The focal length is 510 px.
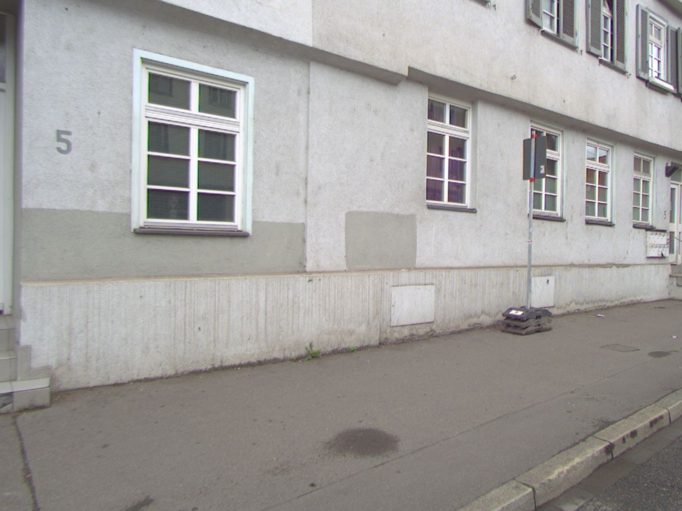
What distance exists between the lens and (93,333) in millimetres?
4727

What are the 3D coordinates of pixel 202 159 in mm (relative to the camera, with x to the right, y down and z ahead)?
(-1442, -977, 5472)

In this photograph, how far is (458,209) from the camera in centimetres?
758

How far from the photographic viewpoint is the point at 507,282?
26.8 feet

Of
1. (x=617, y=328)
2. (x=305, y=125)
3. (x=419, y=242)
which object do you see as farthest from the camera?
(x=617, y=328)

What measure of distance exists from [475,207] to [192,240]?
4308 mm

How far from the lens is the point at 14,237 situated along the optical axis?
16.1ft

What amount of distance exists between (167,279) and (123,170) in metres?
1.08

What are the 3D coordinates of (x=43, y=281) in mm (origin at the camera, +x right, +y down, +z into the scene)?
(-2521, 211, 4582)

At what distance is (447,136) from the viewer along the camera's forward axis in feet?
24.9

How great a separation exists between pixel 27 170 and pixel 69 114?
0.59 m

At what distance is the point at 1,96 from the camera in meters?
5.24

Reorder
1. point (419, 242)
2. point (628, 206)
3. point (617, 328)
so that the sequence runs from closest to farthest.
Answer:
point (419, 242)
point (617, 328)
point (628, 206)

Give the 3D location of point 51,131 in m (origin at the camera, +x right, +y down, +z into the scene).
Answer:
(-2.51, -1.05, 4.67)

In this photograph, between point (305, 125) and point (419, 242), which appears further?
point (419, 242)

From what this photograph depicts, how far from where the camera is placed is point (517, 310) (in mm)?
7572

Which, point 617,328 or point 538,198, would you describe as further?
point 538,198

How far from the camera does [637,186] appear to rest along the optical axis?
11.3 metres

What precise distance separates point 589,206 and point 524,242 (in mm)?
2426

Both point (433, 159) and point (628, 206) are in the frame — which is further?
point (628, 206)

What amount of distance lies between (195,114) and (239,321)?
214 centimetres

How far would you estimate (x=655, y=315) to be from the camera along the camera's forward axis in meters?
9.12

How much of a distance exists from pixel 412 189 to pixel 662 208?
8.22 metres
